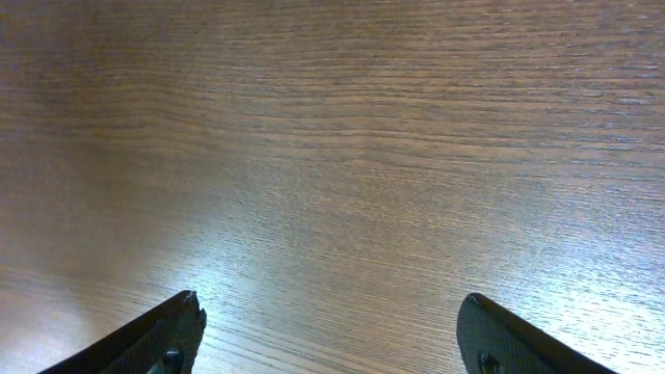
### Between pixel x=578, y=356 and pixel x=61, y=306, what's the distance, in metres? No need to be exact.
0.43 m or so.

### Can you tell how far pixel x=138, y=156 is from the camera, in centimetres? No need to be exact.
Roughly 24 cm.

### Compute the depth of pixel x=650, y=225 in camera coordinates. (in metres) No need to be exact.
Around 0.15 m.

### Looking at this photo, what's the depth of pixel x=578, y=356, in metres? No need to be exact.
Around 0.06 m.

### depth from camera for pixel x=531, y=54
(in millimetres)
It's about 147 mm away.

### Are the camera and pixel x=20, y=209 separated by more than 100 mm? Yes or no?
Yes.

